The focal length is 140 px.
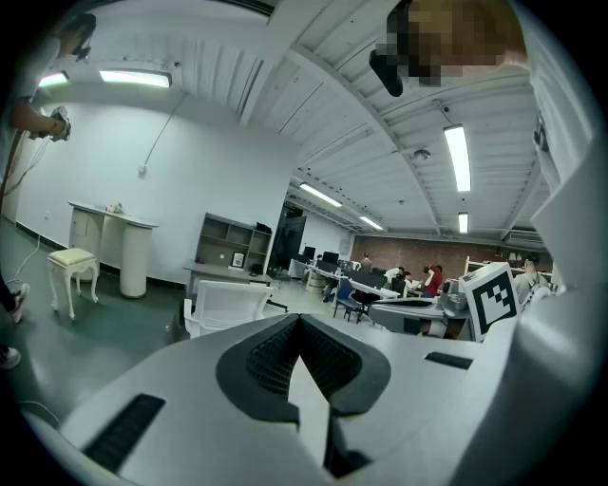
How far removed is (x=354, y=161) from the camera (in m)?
2.313

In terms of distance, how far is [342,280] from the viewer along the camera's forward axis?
2.730 metres

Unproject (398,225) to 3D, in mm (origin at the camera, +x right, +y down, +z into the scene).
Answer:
(3591, -650, 4774)

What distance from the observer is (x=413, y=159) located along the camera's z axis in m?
1.724

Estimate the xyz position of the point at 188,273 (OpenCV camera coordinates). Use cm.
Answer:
(-142.3, 39.0, 149.6)

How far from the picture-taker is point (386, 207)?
3713 millimetres

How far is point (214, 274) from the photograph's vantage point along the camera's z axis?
130.8cm

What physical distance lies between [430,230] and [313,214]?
4271 mm

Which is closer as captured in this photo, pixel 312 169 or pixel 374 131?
pixel 374 131

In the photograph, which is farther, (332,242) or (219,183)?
(332,242)

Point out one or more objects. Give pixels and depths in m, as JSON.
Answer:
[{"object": "grey desk", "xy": [214, 273], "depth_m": 1.302}, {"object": "chair", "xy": [228, 304], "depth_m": 0.797}]

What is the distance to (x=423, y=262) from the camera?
4.201 m

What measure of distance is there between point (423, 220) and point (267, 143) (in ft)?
15.251

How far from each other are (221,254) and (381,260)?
224.95 inches

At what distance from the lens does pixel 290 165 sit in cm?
212.5

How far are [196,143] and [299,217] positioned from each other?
6.075 feet

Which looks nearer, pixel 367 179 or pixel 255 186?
pixel 255 186

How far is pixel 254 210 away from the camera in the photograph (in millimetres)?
1894
